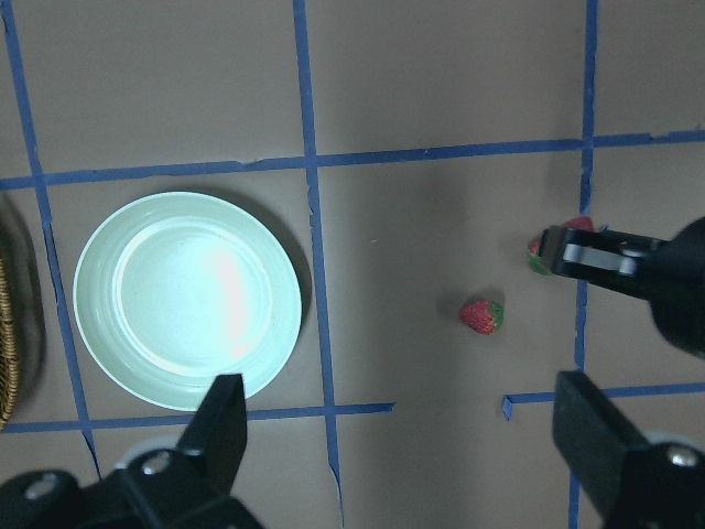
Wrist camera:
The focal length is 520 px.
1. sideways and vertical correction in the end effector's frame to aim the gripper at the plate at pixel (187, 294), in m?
Left by 0.176 metres and down by 0.054 metres.
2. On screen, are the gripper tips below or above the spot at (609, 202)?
Below.
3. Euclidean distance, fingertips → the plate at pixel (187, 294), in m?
0.352 metres.
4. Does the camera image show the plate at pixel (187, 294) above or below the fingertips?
Above.
